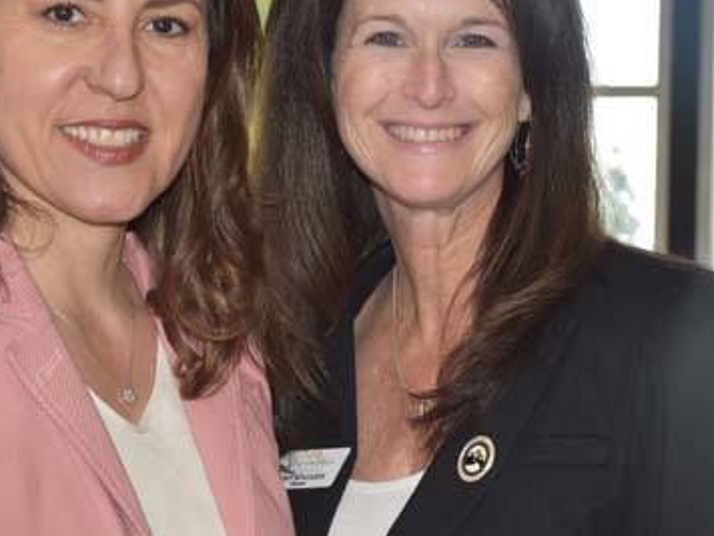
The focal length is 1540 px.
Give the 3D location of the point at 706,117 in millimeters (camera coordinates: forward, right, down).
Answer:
(8138, 1841, -793)

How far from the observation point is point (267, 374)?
6.85ft

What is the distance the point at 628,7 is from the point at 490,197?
6478 millimetres

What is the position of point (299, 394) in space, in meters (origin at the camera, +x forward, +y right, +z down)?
(2.08, -0.08, 0.17)

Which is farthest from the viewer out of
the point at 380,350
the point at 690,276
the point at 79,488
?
the point at 380,350

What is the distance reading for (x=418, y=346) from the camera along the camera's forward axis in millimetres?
2096

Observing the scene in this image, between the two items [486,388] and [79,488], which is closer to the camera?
[79,488]

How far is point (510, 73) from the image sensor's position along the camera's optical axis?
1998 millimetres

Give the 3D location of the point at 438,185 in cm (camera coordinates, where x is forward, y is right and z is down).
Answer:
(202, 11, -11)

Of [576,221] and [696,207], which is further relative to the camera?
[696,207]

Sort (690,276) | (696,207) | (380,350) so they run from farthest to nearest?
(696,207) > (380,350) > (690,276)

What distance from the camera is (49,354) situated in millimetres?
1528

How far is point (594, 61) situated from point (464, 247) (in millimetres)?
307

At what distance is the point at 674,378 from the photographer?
68.4 inches

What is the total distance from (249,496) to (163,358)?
21 cm

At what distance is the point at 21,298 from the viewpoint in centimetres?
156

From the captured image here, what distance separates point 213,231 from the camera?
200cm

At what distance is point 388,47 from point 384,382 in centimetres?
45

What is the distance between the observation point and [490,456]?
1.78 meters

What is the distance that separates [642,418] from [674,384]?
2.1 inches

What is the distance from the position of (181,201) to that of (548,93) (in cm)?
50

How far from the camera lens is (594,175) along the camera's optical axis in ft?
6.72

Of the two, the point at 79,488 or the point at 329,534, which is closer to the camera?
the point at 79,488
